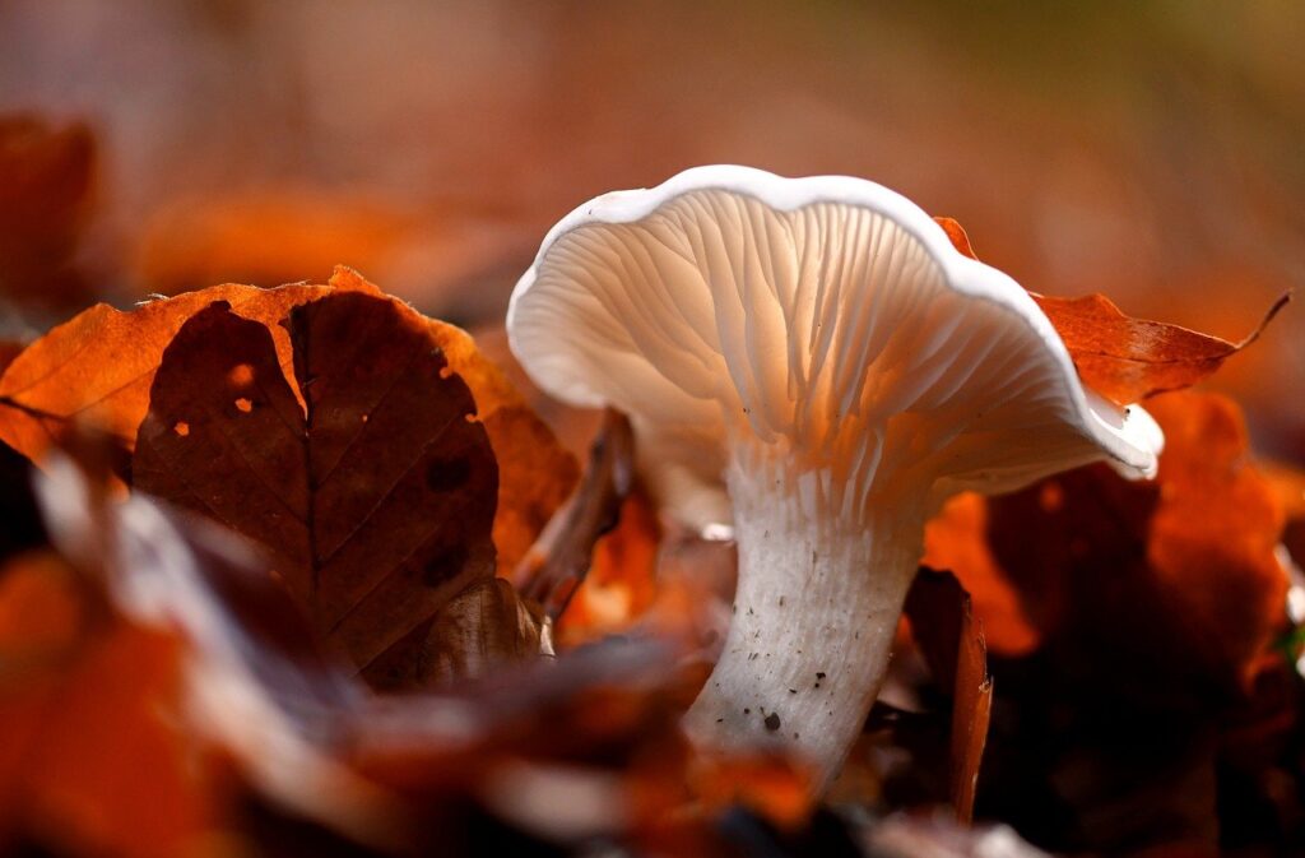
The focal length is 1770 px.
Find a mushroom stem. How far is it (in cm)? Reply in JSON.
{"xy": [807, 621], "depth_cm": 16.3}
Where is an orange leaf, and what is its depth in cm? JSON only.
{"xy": [329, 462], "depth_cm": 15.2}
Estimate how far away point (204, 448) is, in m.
0.147
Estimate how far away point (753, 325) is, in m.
0.160
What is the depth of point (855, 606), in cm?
16.3
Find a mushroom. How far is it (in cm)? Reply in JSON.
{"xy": [806, 412], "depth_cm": 16.3}
